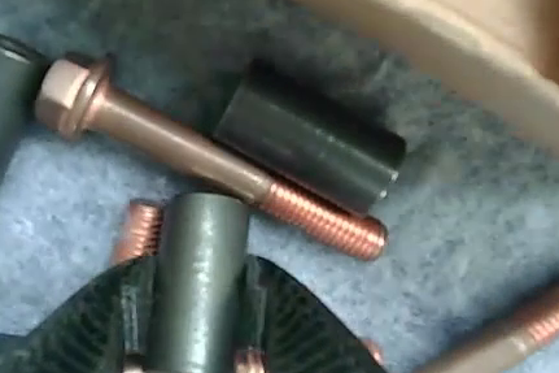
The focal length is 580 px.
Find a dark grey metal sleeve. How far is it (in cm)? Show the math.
Location: (200, 272)
Endpoints: (155, 280), (241, 289)
Size in pixels = sqrt((241 - 155)^2 + (289 - 280)^2) = 86 px
True size: about 1.7 cm
Distance = focal length * true size / size in pixels = 580 * 1.7 / 86 = 11.5 cm
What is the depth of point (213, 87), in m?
0.121
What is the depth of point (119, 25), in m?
0.120
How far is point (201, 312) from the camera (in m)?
0.109
